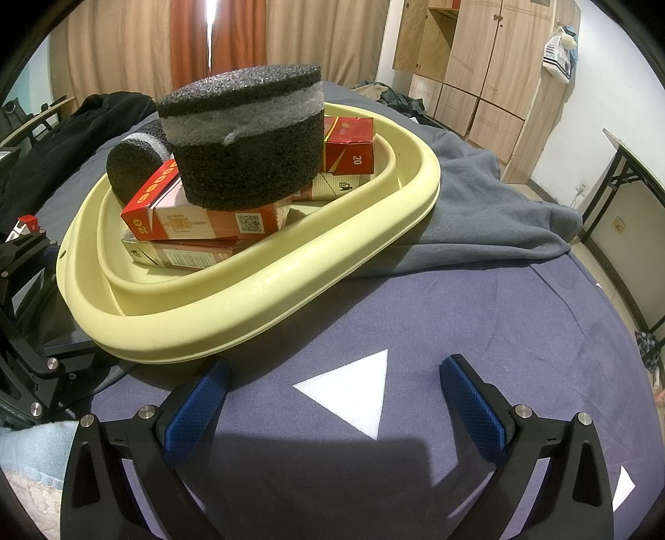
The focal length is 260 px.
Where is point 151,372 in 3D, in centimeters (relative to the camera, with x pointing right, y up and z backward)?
(-9.9, -4.7, -10.8)

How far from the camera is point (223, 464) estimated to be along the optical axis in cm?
8.9

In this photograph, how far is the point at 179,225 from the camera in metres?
0.115

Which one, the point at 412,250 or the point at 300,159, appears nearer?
the point at 300,159

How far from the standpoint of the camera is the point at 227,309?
82mm

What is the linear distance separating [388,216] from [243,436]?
12.1cm

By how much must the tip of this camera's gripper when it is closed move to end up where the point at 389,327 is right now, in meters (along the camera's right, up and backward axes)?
(0.027, 0.012, -0.012)

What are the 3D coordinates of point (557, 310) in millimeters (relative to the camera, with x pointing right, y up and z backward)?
(181, -22, -159)

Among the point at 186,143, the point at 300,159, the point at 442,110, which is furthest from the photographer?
the point at 442,110

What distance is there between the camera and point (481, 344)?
14.0 centimetres

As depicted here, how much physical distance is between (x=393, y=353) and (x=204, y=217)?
0.387 feet

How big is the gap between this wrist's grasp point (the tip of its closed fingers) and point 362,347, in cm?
1.3

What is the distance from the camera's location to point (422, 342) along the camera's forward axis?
138 millimetres

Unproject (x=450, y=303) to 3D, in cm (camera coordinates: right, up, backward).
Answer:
(7.2, -1.2, -15.7)

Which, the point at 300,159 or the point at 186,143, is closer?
the point at 186,143

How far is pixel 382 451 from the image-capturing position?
102 millimetres

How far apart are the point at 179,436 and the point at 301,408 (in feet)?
0.196

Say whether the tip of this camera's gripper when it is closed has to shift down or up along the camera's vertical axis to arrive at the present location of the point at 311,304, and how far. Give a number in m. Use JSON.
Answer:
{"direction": "up", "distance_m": 0.025}

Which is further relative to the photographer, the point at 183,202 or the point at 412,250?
the point at 412,250

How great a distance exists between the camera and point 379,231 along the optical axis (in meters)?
0.112

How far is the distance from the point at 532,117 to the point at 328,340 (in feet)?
5.997

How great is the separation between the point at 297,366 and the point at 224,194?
8.5 cm

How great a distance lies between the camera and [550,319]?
6.07 inches

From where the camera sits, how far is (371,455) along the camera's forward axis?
0.101m

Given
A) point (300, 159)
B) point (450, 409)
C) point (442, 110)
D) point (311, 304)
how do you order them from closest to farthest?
point (300, 159) → point (450, 409) → point (311, 304) → point (442, 110)

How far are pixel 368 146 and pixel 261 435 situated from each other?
154 millimetres

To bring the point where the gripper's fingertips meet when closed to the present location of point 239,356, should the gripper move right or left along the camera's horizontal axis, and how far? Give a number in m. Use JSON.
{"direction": "left", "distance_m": 0.050}
